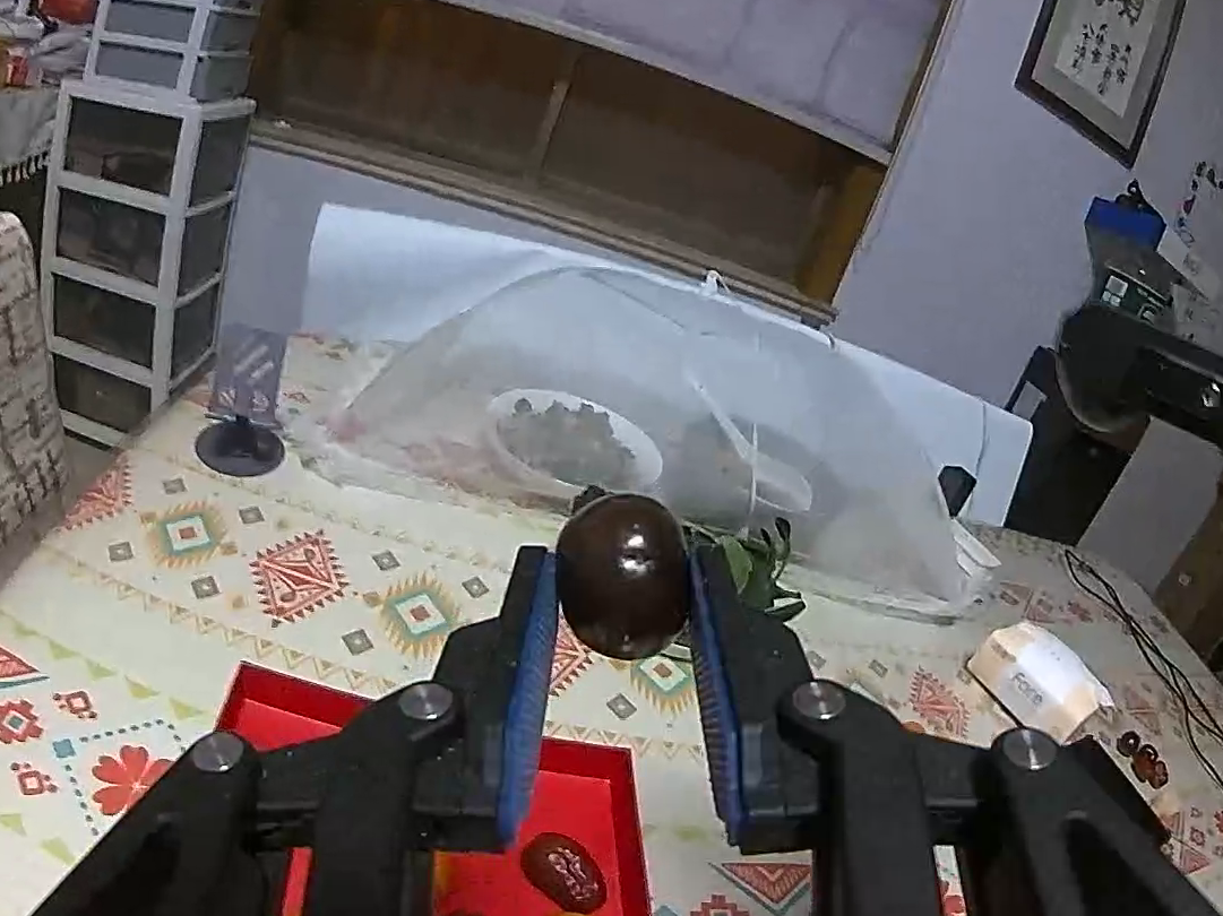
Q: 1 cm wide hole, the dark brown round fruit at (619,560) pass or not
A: No.
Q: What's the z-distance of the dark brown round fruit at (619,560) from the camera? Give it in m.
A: Estimated at 0.111 m.
